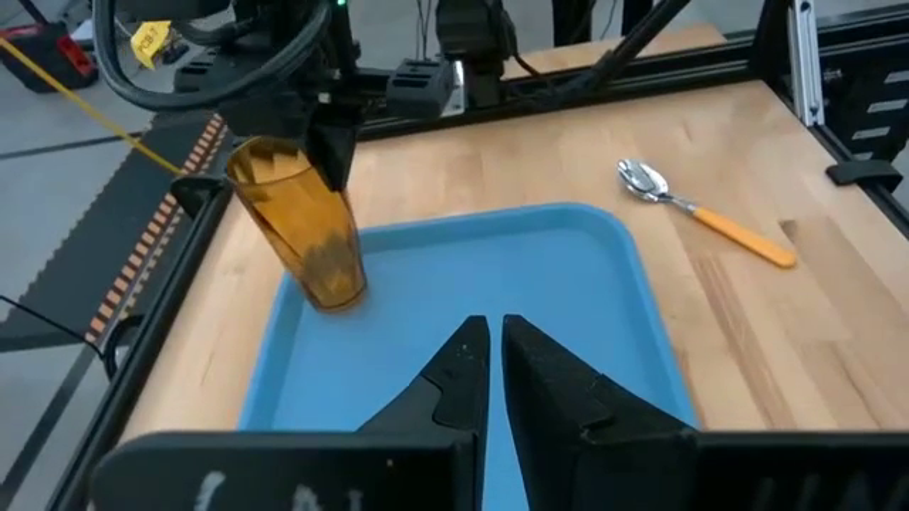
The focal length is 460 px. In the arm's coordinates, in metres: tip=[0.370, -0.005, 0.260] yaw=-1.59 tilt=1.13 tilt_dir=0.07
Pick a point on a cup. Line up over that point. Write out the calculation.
Cup: pixel (301, 213)
Where the gripper would land: below the image
Error right in the image ≈ -0.168 m
Error up in the image ≈ 0.233 m
Image right, in the arm's axes = (cos(yaw), sin(yaw)) = (cos(-1.59), sin(-1.59)) = (-0.019, -1.000)
Image up, in the arm's axes = (-sin(yaw), cos(yaw)) = (1.000, -0.019)
Move = error right × image right + error up × image up = -0.168 × (-0.019, -1.000) + 0.233 × (1.000, -0.019) = (0.236, 0.164) m
Target = tip + move = (0.370, -0.005) + (0.236, 0.164) = (0.606, 0.159) m
Length of the move = √(0.236² + 0.164²) = 0.287 m
Lined up before the move (within 0.02 m)? 0.287 ≥ 0.02, so no
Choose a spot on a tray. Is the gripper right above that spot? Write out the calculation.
Tray: pixel (541, 263)
Where the gripper would land: below the image
Error right in the image ≈ 0.028 m
Error up in the image ≈ 0.266 m
Image right, in the arm's axes = (cos(yaw), sin(yaw)) = (cos(-1.59), sin(-1.59)) = (-0.019, -1.000)
Image up, in the arm's axes = (-sin(yaw), cos(yaw)) = (1.000, -0.019)
Move = error right × image right + error up × image up = 0.028 × (-0.019, -1.000) + 0.266 × (1.000, -0.019) = (0.265, -0.033) m
Target = tip + move = (0.370, -0.005) + (0.265, -0.033) = (0.635, -0.038) m
Length of the move = √(0.265² + (-0.033)²) = 0.267 m
Lined up (within 0.02 m)? 0.267 ≥ 0.02, so no
